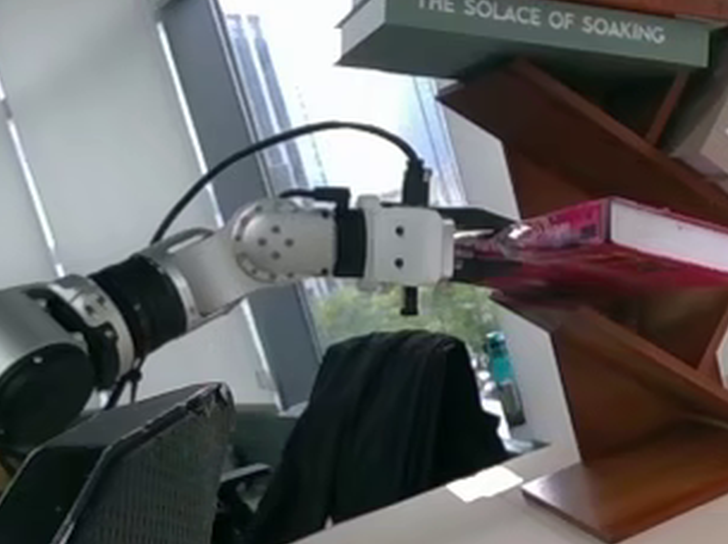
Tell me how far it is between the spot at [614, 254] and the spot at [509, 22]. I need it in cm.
16.1 centimeters
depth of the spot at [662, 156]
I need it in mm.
Approximately 663 millimeters.
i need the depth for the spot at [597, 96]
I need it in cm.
Roughly 69.4 centimeters from the viewpoint.
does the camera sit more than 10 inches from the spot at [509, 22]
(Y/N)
Y
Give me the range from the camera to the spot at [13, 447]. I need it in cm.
Estimated at 50.3 centimeters.
